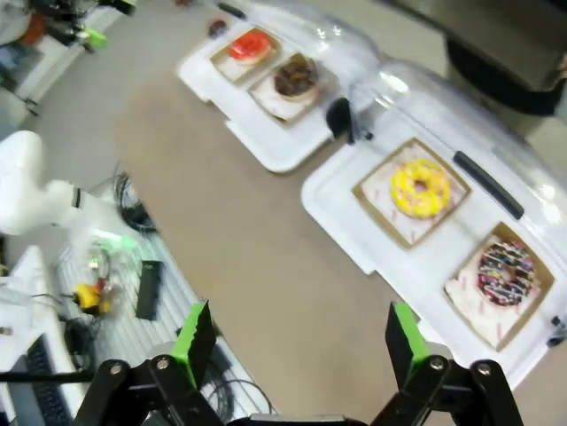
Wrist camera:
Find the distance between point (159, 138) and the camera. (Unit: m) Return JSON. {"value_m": 0.694}
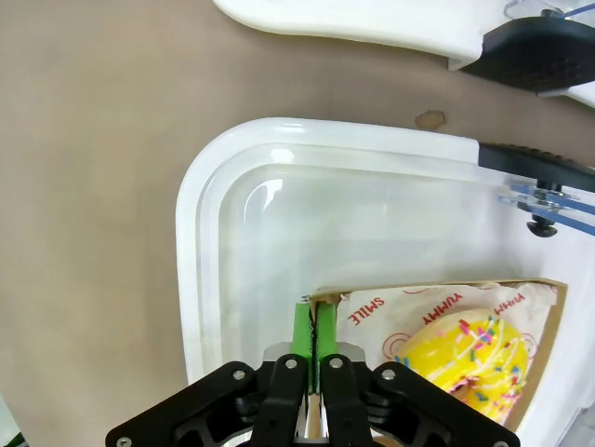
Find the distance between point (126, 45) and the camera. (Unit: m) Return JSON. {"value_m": 0.141}
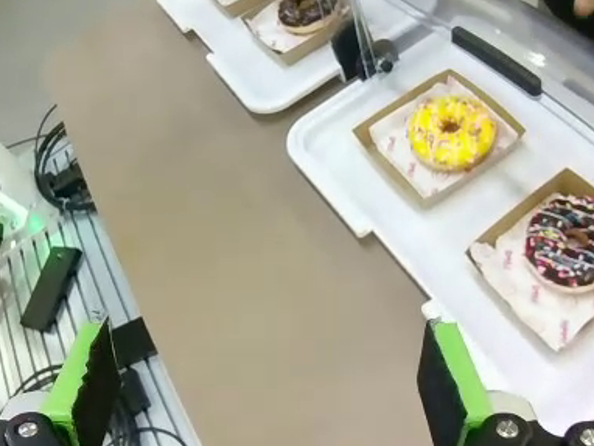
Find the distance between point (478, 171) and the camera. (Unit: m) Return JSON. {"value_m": 0.576}
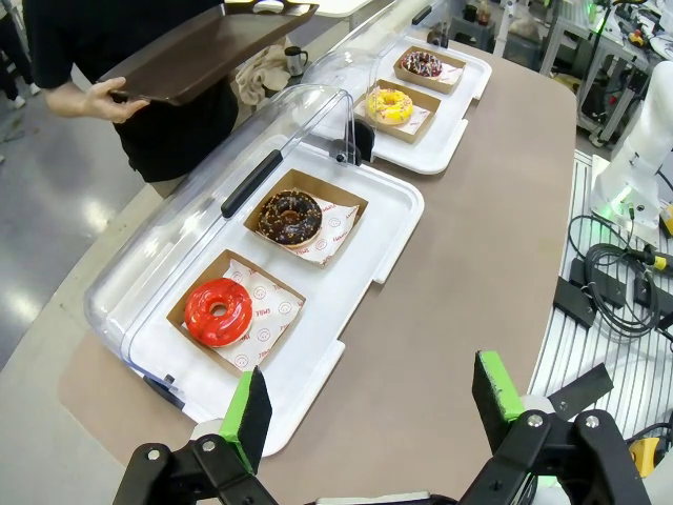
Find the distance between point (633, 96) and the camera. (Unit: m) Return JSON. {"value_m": 1.325}
